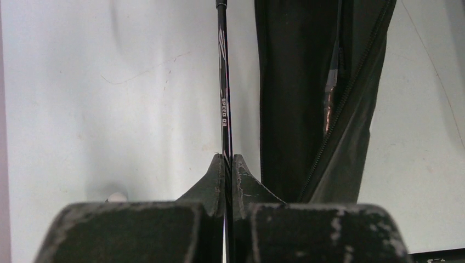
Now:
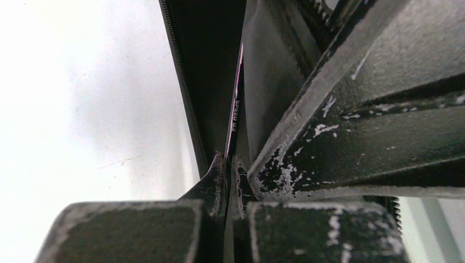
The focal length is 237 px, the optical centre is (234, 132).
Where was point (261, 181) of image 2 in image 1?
on the gripper
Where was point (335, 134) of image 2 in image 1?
out of view
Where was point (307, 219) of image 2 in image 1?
on the gripper
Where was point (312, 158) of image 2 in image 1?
moved
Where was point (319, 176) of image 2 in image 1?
moved
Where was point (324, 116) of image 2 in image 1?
out of view
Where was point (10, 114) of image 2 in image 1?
[70, 26]
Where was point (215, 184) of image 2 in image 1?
on the gripper
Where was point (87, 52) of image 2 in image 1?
out of view
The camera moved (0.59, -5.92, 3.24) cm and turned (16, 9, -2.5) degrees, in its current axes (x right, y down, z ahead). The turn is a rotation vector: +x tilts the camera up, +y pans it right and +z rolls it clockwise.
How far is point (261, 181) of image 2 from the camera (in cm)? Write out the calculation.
In image 1: it moves with the camera, so can't triangulate
Depth ~ 7.3 cm
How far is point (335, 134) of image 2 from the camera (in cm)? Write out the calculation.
In image 1: out of view, so can't triangulate
Depth ~ 5.6 cm
